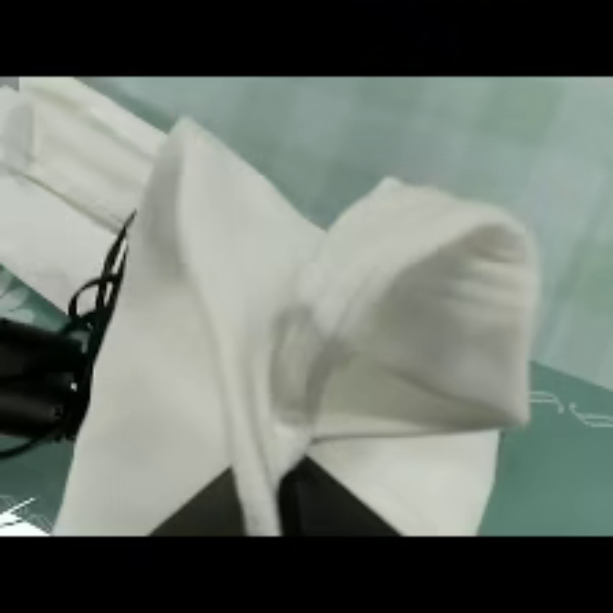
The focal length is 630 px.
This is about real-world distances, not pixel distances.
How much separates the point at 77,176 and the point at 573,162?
327 mm

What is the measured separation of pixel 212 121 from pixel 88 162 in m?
0.10

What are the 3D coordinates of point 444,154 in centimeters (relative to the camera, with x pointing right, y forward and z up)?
(10.9, 38.4, 11.4)

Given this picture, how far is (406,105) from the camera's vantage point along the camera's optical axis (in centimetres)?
39.0

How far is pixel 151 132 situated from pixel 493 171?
0.23 m

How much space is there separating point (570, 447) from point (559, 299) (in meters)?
0.09

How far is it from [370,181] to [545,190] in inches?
4.05

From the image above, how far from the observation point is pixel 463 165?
380 millimetres

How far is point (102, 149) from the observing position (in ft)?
1.48

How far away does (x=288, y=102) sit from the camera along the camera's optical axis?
1.367ft

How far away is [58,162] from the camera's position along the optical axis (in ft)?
1.51

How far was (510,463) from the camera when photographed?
0.38m

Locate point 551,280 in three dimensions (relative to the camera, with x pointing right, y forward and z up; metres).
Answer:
(0.166, 0.367, 0.035)

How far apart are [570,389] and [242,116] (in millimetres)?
273

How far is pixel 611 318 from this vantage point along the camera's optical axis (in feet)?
1.17

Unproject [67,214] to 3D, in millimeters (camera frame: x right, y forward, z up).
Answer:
(-145, 457, 92)

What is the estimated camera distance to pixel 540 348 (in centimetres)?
37.0

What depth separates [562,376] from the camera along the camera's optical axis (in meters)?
0.37
